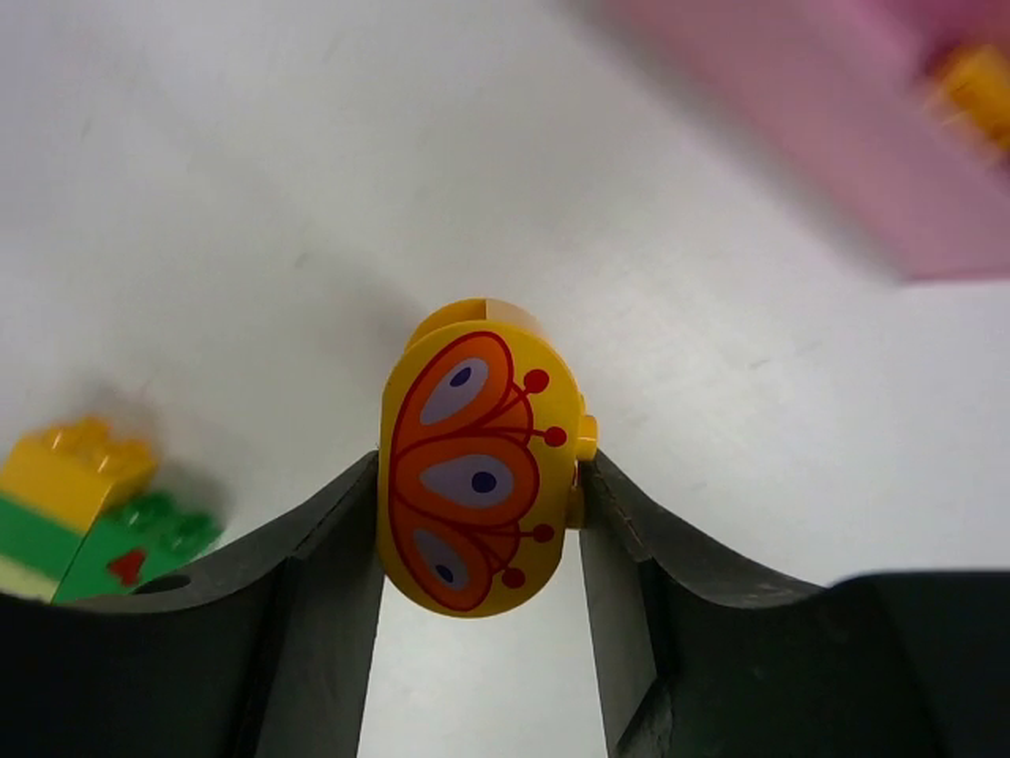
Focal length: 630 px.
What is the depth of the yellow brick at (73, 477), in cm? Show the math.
Actual size ≈ 3.5 cm
Edges: (52, 517), (104, 423)
Apparent size = √((104 - 52)² + (517 - 423)²) = 107 px
Distance = focal length × actual size / apparent size = 630 × 3.5 / 107 = 20.6 cm
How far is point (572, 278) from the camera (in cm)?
22.5
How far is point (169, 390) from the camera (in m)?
0.219
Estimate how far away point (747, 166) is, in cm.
22.5
